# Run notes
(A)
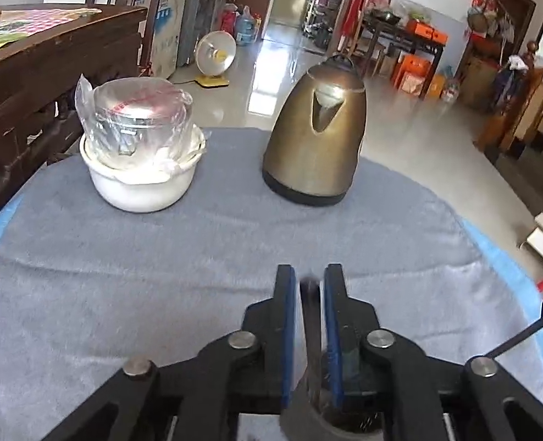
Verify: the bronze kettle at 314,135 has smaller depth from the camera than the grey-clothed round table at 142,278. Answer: Nope
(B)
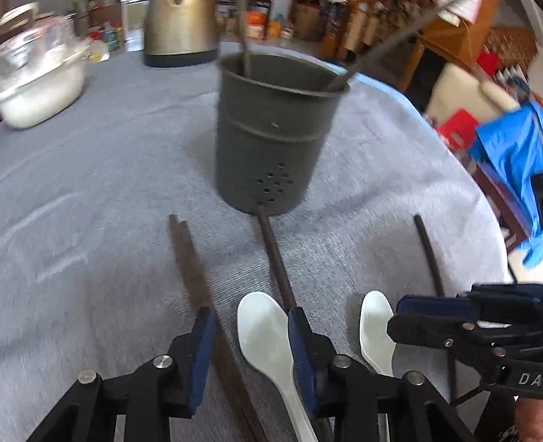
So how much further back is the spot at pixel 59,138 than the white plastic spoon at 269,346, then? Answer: The spot at pixel 59,138 sits 3.5in further back.
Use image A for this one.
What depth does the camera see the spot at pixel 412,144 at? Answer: Around 94.7in.
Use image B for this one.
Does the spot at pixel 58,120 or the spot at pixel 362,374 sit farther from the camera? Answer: the spot at pixel 58,120
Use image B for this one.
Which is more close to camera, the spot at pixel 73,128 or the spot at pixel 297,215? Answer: The spot at pixel 297,215 is closer to the camera.
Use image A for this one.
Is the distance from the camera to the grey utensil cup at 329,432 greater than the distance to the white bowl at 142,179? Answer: Nope
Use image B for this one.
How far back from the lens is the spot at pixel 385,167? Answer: Roughly 10.5in from the viewpoint.
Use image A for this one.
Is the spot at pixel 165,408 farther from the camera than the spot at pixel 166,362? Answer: Nope
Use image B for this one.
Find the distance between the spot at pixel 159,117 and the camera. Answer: It's about 10.0in away.
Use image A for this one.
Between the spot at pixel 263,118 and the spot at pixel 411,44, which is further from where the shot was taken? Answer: The spot at pixel 411,44 is deeper.
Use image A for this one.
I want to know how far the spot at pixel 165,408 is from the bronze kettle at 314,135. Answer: Roughly 17.5in.
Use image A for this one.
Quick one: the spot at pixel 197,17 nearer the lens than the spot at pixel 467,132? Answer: Yep
